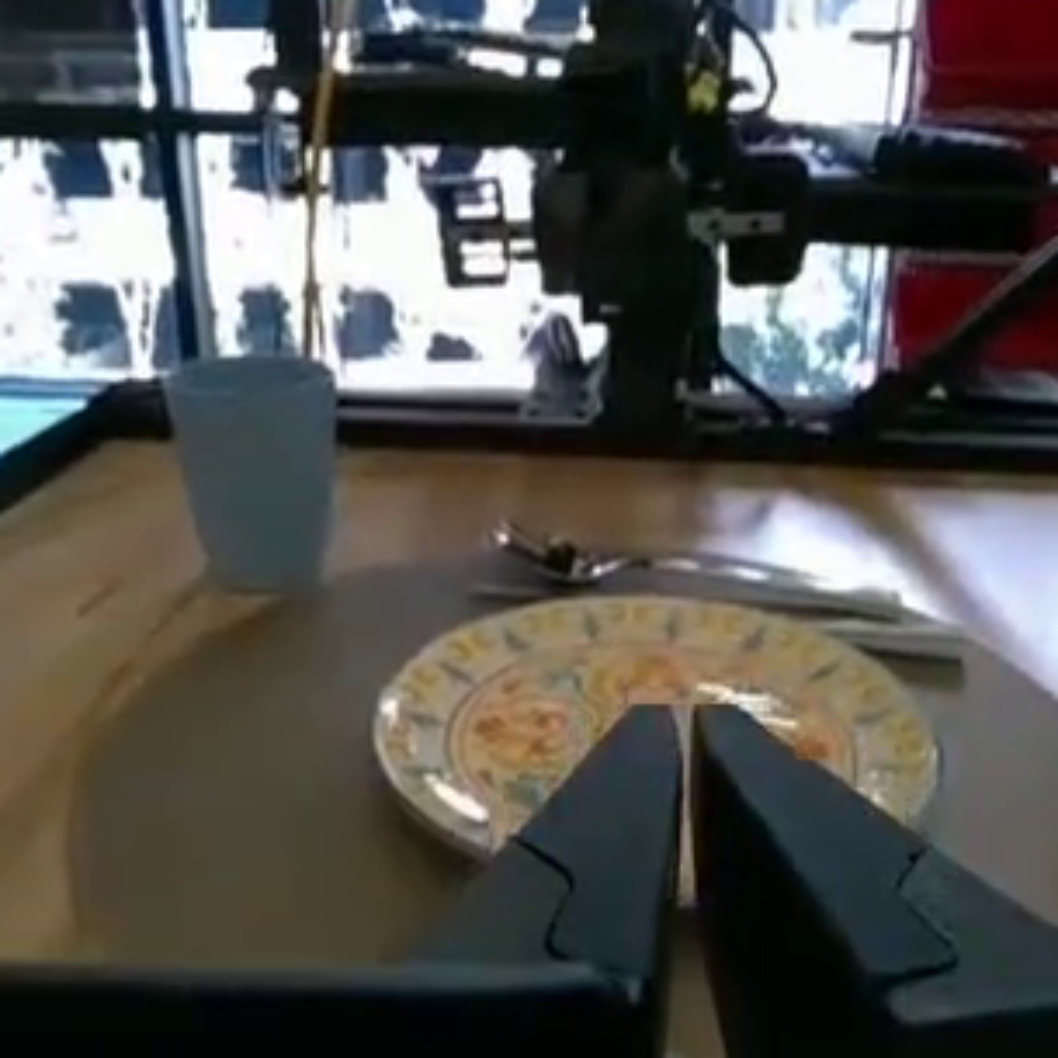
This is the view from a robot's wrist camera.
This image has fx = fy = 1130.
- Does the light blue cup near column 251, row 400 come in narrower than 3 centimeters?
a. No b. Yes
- a. No
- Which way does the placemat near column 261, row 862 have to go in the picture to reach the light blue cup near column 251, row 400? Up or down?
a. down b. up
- b. up
